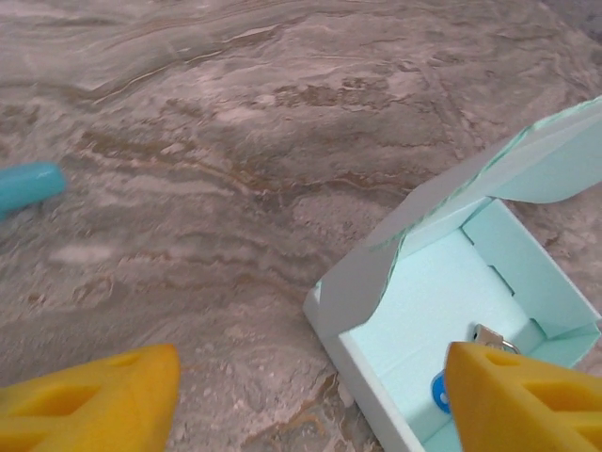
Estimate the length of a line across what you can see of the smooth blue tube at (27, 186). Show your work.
Real size: about 2.2 cm
Opposite edges: (19, 166), (34, 202)
Apparent size = sqrt((34 - 19)^2 + (202 - 166)^2) = 39 px
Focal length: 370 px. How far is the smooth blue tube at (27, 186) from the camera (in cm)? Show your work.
Distance from the camera = focal length * real size / apparent size = 370 * 2.2 / 39 = 20.9 cm
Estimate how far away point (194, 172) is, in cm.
26.6
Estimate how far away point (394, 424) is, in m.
0.170
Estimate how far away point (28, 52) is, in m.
0.289
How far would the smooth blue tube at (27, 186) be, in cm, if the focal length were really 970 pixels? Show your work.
Distance from the camera = focal length * real size / apparent size = 970 * 2.2 / 39 = 54.7 cm
